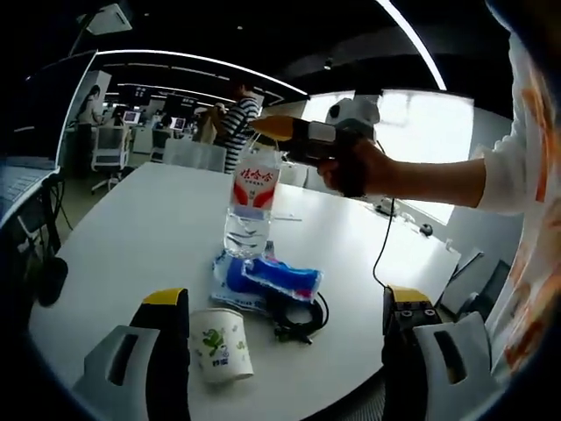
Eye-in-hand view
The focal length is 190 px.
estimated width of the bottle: 0.05 m.
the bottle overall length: 0.13 m.
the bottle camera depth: 0.19 m.
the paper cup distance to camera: 0.14 m.
